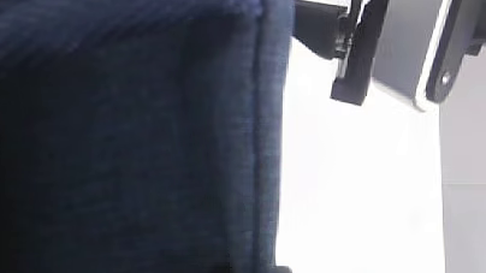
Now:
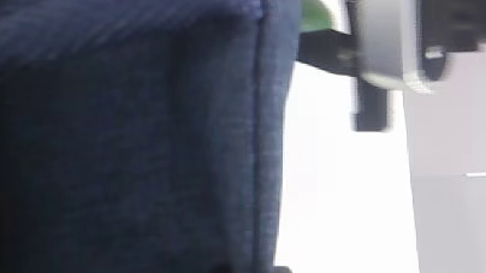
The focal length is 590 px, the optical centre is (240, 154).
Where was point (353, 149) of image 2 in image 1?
[385, 153]
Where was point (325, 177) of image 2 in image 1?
[356, 179]
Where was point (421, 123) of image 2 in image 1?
[453, 129]
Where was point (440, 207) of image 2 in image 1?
[468, 216]
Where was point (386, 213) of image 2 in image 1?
[415, 219]
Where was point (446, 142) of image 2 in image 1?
[478, 150]
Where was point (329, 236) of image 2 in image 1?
[356, 239]
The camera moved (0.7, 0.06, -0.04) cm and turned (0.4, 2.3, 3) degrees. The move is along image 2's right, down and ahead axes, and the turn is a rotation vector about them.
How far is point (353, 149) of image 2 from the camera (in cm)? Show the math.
Same point in image 1: (385, 153)
Lens distortion: small
With the camera's turn undone = (385, 153) rotated by (-0.4, -2.3, -3) degrees = (360, 150)
Disparity in x = 360 − 353 = 7 px, too small to triangulate
Estimated depth ≈ 62.8 cm
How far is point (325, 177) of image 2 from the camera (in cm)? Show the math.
Same point in image 1: (356, 179)
Lens distortion: small
With the camera's turn undone = (356, 179) rotated by (-0.4, -2.3, -3) degrees = (333, 177)
Disparity in x = 333 − 325 = 8 px, too small to triangulate
Estimated depth ≈ 57.2 cm
